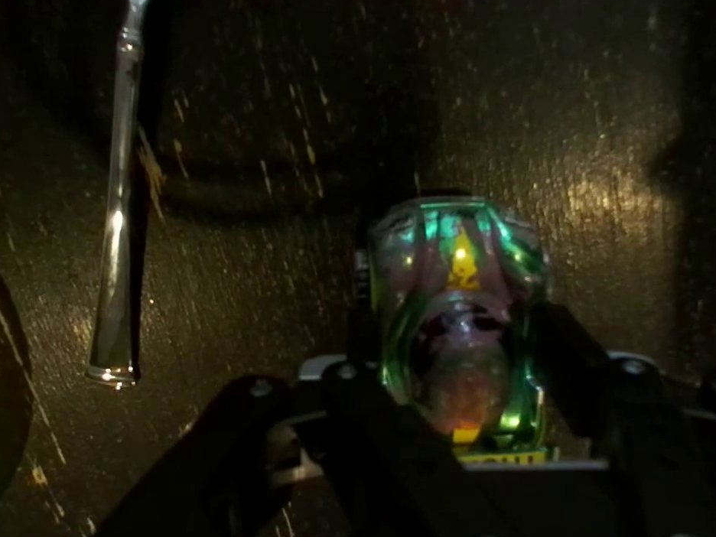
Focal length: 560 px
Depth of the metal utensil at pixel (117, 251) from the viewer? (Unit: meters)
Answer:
Estimated at 0.180 m.
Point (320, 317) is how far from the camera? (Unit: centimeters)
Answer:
19.3 cm, roughly.
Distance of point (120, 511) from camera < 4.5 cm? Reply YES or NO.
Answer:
NO
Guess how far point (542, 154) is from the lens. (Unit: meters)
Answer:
Around 0.181 m.
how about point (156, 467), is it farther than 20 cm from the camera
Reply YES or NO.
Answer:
NO
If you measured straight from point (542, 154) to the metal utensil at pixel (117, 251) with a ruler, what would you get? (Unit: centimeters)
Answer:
Looks like 14.0 cm.
